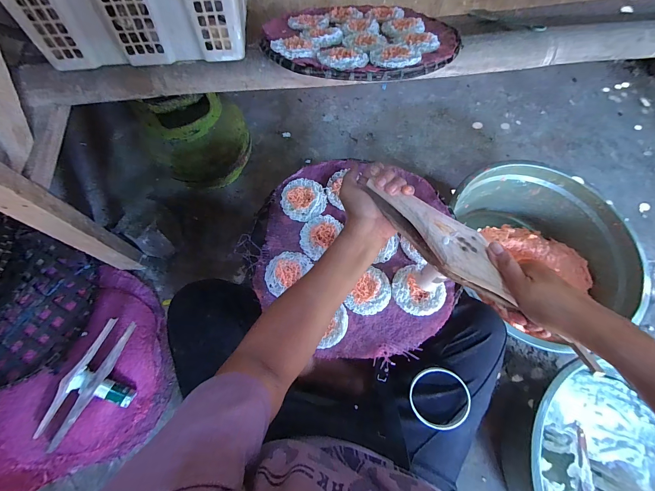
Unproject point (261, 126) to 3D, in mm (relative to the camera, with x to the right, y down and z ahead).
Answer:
(-215, -386, 972)

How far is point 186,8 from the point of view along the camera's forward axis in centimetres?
45.5

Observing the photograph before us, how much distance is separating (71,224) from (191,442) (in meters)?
0.508

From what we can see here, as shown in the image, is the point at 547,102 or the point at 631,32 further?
the point at 547,102

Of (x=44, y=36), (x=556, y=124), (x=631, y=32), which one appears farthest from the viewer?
(x=556, y=124)

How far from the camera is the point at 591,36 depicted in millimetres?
589

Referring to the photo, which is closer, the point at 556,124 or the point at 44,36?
the point at 44,36

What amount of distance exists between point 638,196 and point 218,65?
3.868 ft

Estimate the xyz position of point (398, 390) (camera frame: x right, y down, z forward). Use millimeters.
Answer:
(117, 242, 499)

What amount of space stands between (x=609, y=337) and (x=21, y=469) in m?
0.990

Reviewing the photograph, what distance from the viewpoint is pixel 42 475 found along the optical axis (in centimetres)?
60.3

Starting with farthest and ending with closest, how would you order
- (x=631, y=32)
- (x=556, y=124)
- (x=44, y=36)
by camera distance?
(x=556, y=124) → (x=631, y=32) → (x=44, y=36)

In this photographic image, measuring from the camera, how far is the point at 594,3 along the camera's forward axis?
2.265 ft

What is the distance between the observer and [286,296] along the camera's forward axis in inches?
15.12

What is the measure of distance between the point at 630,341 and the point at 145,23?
722mm

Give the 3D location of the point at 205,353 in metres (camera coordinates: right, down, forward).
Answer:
(-0.202, 0.178, 0.495)

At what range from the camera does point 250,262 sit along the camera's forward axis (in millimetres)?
488

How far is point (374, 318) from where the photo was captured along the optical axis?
0.464 m

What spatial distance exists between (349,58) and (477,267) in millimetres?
371

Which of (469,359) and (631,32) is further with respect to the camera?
(631,32)

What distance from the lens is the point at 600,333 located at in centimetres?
27.8

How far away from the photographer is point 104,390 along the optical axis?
62.8 centimetres

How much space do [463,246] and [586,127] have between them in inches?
40.71
